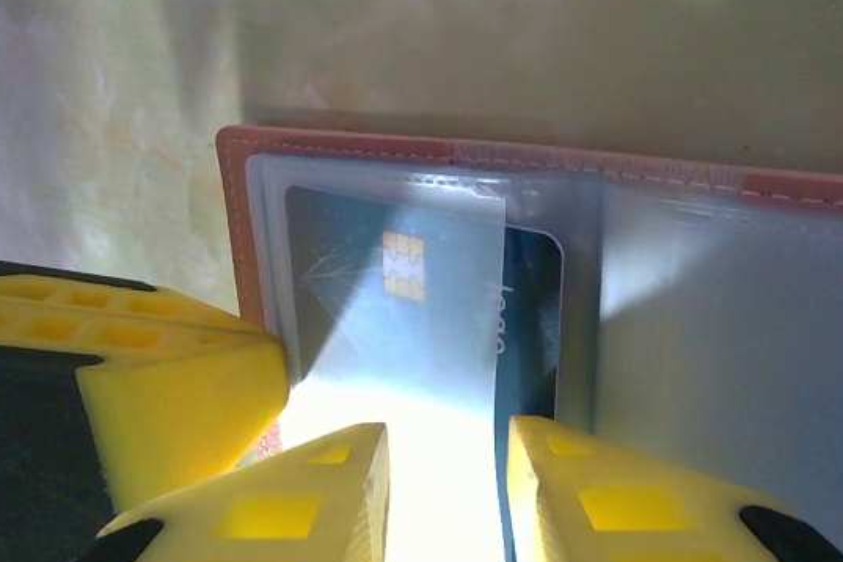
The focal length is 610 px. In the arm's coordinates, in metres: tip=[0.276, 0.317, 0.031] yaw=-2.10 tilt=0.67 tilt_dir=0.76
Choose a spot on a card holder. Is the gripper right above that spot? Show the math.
Card holder: at (749, 338)
Spot straight below the gripper: (488, 415)
Gap right in the picture ≈ 0.037 m
Gap up in the picture ≈ 0.023 m
Picture right, in the arm's axes = (cos(yaw), sin(yaw)) = (cos(-2.10), sin(-2.10)) = (-0.505, -0.863)
Picture up, in the arm's axes = (-sin(yaw), cos(yaw)) = (0.863, -0.505)
Move = gap right · picture right + gap up · picture up = 0.037 · (-0.505, -0.863) + 0.023 · (0.863, -0.505) = (0.001, -0.044) m
Target = tip + move = (0.276, 0.317) + (0.001, -0.044) = (0.277, 0.273) m
Distance to move = √(0.001² + (-0.044)²) = 0.044 m
Lined up (within 0.02 m)? 0.044 ≥ 0.02, so no
